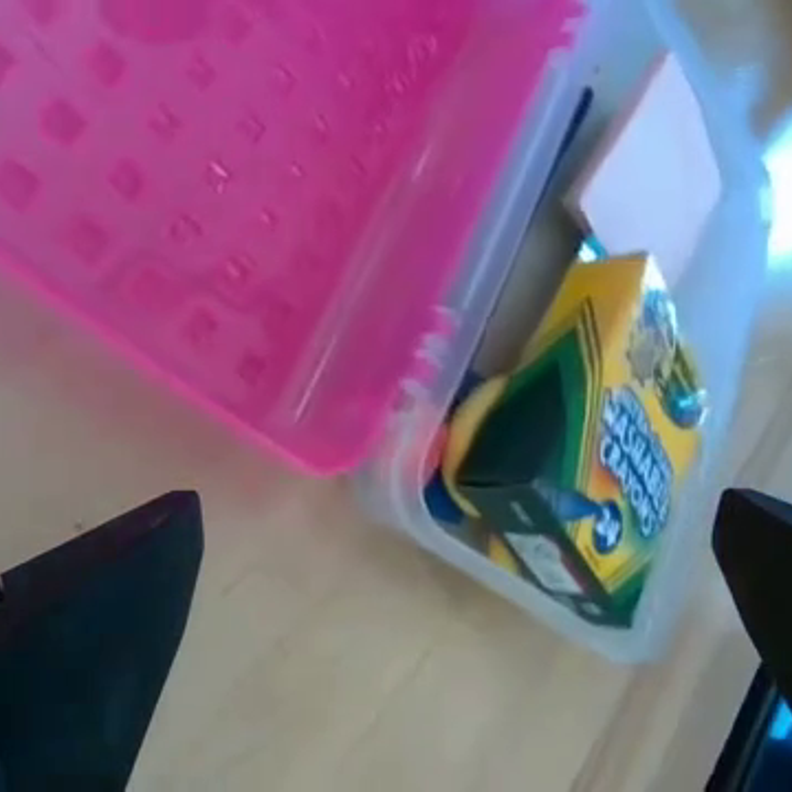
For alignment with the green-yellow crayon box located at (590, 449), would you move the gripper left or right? Right.
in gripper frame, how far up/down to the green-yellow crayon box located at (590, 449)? Down: 1.0 inches.
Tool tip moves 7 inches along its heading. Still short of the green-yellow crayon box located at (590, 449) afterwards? No.
